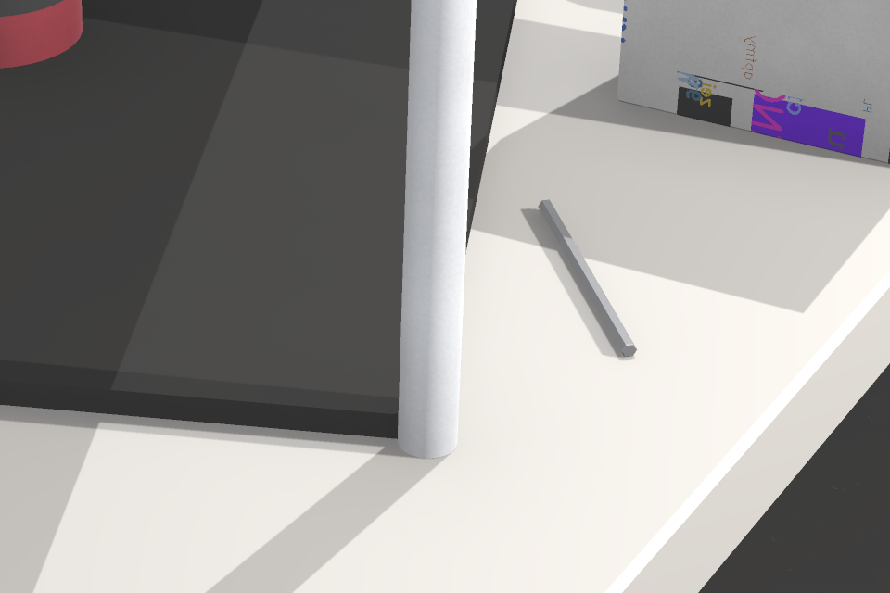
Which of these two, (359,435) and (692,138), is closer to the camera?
(359,435)

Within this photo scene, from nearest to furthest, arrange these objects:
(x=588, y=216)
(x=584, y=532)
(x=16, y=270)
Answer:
(x=584, y=532) → (x=16, y=270) → (x=588, y=216)

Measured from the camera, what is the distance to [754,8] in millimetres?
752

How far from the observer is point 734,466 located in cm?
63.4

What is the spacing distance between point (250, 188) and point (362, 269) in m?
0.05

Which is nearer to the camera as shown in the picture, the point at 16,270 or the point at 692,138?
the point at 16,270

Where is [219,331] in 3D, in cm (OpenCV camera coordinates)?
(-5.1, 0.8, 65.8)

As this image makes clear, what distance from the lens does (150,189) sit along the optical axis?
71.6 centimetres

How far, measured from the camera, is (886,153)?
754 mm

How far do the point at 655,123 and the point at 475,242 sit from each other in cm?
8.4

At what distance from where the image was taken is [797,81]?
75.6 centimetres

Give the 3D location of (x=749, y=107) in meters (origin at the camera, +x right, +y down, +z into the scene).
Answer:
(0.081, -0.050, 0.765)

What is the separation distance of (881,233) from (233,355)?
0.576 feet

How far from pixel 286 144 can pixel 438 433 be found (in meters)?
0.14

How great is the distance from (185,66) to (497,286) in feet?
0.43

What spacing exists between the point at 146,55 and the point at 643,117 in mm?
135

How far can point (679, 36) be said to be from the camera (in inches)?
30.11

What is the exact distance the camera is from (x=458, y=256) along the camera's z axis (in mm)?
605

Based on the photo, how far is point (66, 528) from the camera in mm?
600

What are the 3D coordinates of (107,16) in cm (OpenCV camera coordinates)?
(-9.4, -7.8, 80.3)

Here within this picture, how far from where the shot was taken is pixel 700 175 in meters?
0.75

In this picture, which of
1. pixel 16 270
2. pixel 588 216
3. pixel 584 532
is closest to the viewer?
pixel 584 532
